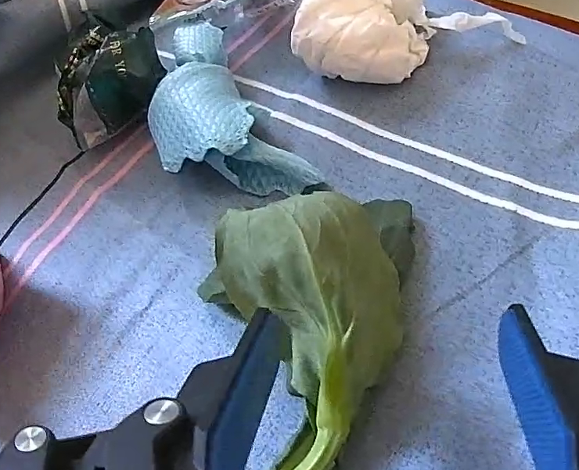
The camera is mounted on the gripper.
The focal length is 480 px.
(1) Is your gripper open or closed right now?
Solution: Your gripper is open.
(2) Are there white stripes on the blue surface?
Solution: Yes, there are.
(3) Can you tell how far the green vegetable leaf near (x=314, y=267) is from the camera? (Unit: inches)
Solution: 5.3 inches
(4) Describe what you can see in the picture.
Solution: A large green leaf lies on a blue striped surface in front of your gripper, with a crumpled light blue item, a whitish bundle and a dark shiny wrapper farther back.
